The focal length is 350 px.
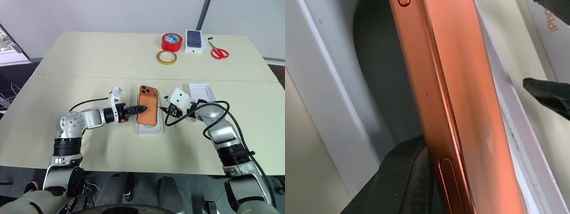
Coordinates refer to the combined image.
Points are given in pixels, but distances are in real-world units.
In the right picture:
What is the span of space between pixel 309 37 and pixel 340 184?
42 mm

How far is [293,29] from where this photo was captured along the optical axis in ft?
0.333

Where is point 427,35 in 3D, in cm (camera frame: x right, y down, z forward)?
(0.0, -1.8, 8.9)

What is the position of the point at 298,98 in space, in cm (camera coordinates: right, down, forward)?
(-3.6, -0.2, 10.5)

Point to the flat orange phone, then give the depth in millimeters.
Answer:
[455, 123], 90 millimeters

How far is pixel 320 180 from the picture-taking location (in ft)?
0.331

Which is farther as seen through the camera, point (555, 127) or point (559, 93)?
point (555, 127)

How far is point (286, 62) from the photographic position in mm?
105

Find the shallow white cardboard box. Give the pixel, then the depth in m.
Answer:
[324,78], 0.100 m

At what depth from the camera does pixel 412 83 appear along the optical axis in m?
0.094

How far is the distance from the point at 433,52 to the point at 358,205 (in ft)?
0.134

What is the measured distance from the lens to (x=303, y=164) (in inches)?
3.91

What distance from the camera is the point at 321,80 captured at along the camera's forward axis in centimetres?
10.0

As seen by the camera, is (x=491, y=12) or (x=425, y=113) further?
(x=491, y=12)

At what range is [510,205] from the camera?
0.144 metres

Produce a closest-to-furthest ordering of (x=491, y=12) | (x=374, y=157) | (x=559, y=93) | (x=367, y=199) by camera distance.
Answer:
(x=367, y=199), (x=374, y=157), (x=559, y=93), (x=491, y=12)

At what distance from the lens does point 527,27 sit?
27.2cm

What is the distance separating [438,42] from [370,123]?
35 millimetres
